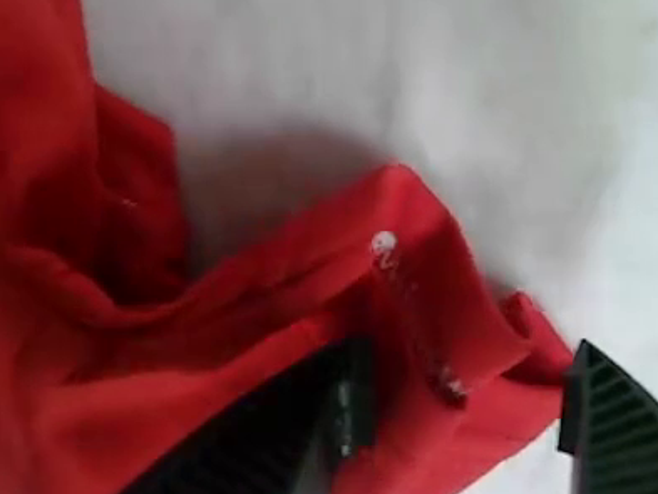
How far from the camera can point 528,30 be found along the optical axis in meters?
0.114

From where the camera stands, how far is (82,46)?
0.410 feet

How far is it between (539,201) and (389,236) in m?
0.027

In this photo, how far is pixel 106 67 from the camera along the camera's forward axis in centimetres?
12.8

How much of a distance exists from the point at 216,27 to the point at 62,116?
0.028m

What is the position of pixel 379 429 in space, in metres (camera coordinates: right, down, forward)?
(0.009, 0.032, 0.132)

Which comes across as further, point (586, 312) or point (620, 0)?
point (586, 312)

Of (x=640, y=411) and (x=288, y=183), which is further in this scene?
(x=288, y=183)

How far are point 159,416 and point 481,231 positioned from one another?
0.068 meters

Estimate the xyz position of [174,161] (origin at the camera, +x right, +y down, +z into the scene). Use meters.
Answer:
(-0.026, -0.015, 0.133)

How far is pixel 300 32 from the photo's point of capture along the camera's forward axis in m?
0.120

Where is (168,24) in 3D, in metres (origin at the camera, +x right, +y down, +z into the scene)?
(-0.025, -0.035, 0.123)

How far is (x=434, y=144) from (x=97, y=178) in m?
0.057

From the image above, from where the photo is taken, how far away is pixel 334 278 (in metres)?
0.130

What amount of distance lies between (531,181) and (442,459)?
5.3cm

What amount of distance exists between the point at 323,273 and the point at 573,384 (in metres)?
0.045

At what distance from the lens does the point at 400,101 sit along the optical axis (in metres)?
0.122

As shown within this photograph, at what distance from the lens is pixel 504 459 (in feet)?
0.464

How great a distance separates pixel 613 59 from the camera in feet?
0.374

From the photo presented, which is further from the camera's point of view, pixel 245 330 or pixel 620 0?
pixel 245 330

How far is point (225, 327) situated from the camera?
13.8cm
